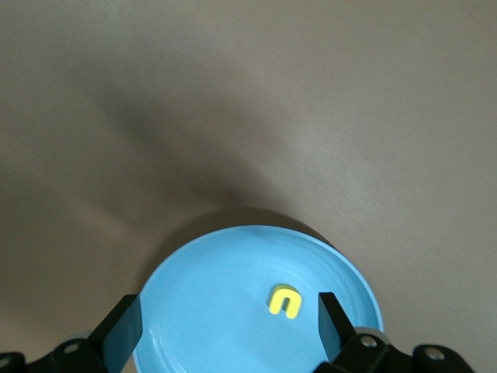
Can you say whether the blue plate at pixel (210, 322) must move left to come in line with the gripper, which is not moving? no
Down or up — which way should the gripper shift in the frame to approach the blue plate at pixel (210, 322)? down
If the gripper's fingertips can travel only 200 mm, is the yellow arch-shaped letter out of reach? no
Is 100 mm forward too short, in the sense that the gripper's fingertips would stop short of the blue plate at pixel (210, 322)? no
